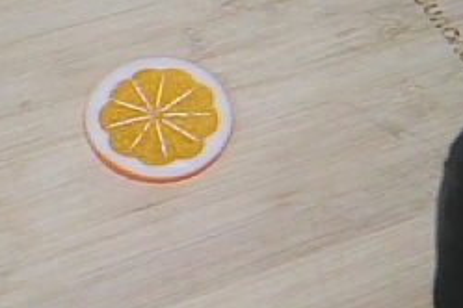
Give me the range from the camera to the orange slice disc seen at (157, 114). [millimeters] Roughly 352 mm from the viewpoint.
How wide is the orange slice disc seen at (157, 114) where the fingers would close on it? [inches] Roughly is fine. Roughly 2 in.
